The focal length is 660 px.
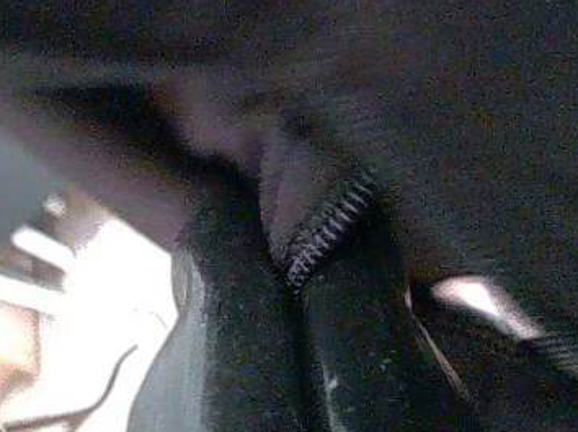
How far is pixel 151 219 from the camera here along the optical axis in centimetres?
10.8

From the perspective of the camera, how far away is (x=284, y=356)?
0.06 metres

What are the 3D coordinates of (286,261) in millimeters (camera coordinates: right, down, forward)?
(0, 5, 73)

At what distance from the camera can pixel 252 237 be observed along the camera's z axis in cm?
7.4

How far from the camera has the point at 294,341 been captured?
0.212ft

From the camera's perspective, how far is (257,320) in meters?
0.06

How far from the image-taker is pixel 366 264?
7.0 centimetres

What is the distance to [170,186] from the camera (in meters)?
0.10

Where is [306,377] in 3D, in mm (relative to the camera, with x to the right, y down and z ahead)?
(1, 15, 62)

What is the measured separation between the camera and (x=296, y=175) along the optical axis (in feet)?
0.25

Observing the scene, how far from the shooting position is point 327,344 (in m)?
0.06

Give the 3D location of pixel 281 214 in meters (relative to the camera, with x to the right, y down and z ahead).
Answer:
(-0.001, 0.000, 0.076)
